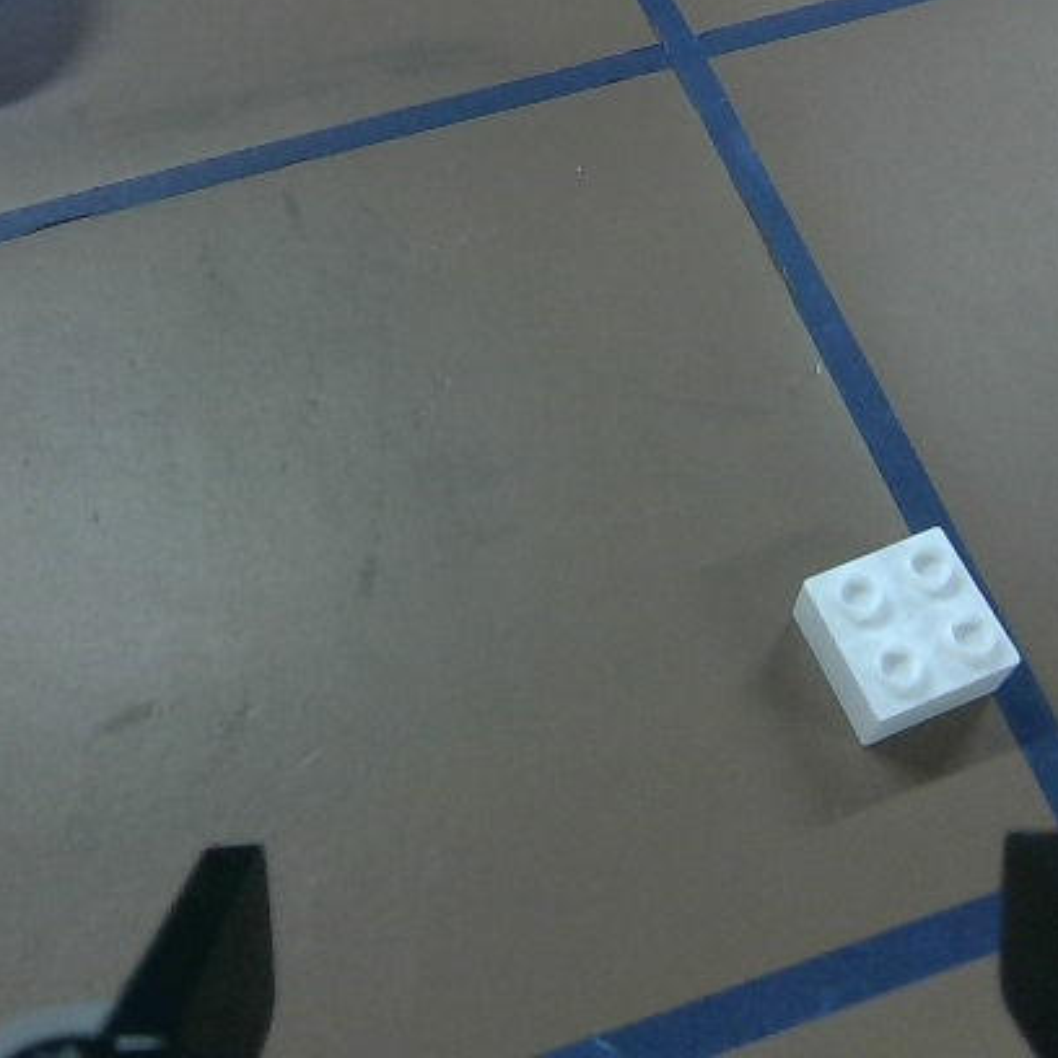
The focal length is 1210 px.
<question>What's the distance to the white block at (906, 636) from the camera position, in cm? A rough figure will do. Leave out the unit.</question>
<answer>24</answer>
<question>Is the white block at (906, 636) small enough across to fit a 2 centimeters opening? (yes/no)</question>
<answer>No.</answer>
